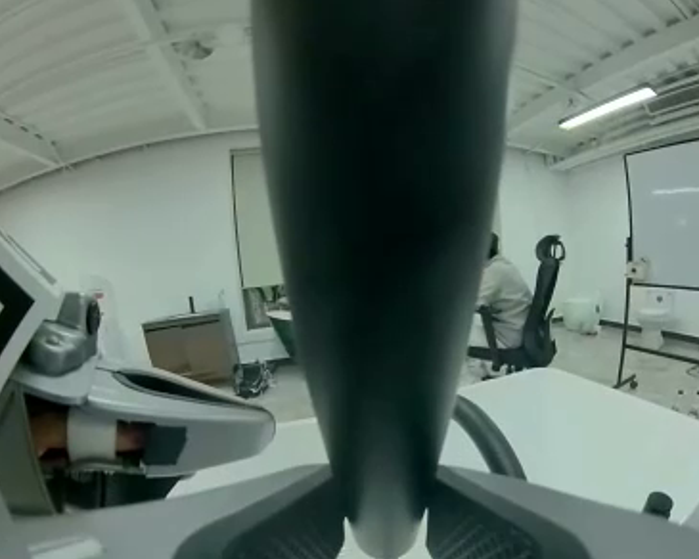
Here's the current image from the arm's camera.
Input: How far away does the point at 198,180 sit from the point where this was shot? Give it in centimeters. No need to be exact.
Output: 302
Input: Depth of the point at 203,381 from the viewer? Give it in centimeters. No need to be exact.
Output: 252
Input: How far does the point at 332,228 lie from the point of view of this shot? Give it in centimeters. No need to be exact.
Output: 5
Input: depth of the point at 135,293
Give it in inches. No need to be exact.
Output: 112
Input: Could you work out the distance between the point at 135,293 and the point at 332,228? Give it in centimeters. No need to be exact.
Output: 365
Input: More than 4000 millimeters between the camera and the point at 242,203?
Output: no
